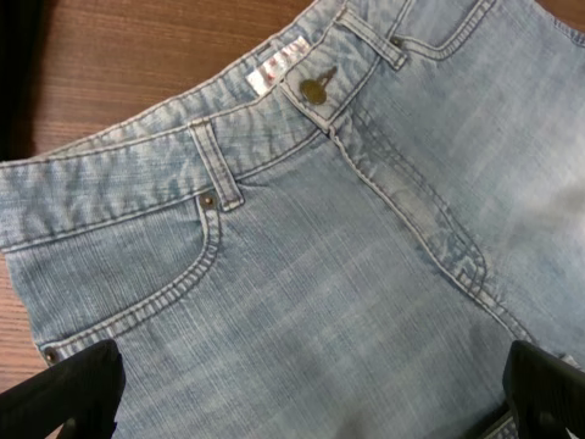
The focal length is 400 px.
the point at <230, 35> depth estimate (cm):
24.8
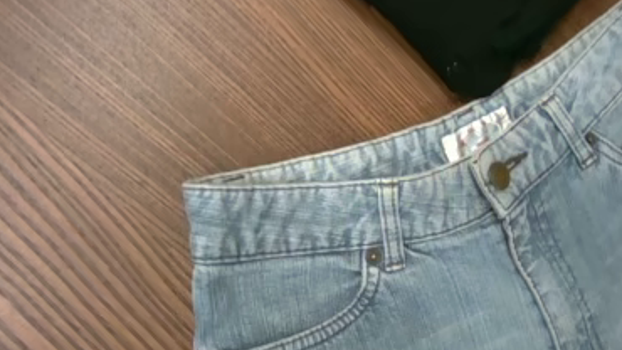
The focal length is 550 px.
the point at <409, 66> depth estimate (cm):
32.7
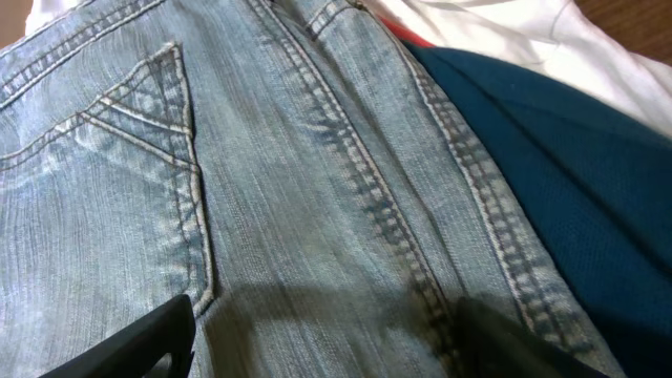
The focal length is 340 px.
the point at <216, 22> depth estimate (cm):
15.1
